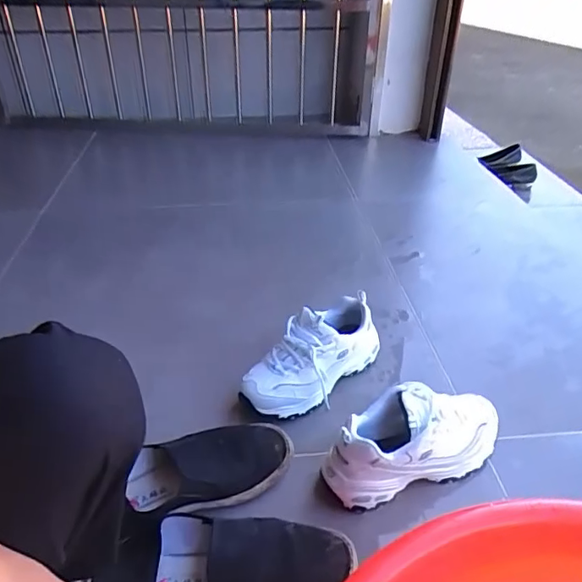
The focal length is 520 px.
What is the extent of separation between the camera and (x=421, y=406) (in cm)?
65.9

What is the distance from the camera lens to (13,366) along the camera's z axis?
0.925ft

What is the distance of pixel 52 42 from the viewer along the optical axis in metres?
1.467

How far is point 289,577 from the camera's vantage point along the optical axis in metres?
0.526

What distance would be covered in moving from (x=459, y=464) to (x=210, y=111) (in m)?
1.639

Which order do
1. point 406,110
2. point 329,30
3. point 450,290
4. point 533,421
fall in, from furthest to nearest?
point 406,110, point 329,30, point 450,290, point 533,421

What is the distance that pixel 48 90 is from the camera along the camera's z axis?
1596mm

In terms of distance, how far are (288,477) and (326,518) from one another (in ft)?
0.219

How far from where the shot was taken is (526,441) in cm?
72.2

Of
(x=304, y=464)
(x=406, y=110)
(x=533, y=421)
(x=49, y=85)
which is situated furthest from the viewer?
(x=406, y=110)

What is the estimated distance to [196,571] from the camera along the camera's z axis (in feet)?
1.820

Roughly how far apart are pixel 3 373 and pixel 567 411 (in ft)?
2.564

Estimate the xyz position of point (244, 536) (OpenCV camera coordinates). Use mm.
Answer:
(-50, 259, 545)

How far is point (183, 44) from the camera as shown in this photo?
62.59 inches

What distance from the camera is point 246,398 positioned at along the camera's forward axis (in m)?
0.722

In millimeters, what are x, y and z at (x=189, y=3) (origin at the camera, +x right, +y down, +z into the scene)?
(-262, -743, 1338)

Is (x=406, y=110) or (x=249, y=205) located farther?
(x=406, y=110)

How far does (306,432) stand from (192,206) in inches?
32.60

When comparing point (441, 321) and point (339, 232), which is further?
point (339, 232)

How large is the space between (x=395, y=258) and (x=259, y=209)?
1.395 feet

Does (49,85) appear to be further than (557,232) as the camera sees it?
Yes

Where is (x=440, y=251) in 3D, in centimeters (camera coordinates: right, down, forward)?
(33.7, -8.9, 116.7)

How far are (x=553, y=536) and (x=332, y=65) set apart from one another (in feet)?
5.849
